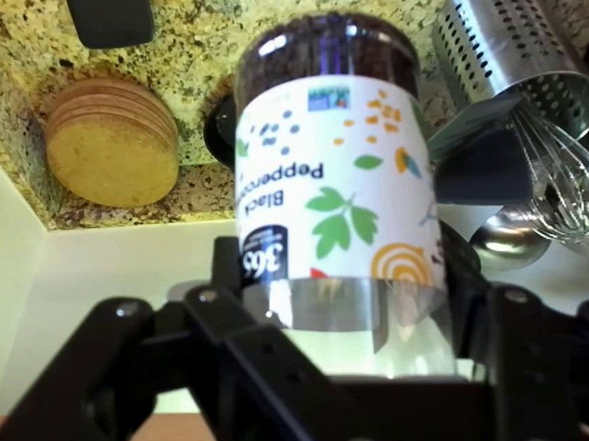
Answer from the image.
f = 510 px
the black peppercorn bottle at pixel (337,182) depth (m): 0.14
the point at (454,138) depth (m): 0.48
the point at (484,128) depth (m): 0.50
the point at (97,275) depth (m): 0.72
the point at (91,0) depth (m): 0.57
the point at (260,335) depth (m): 0.10
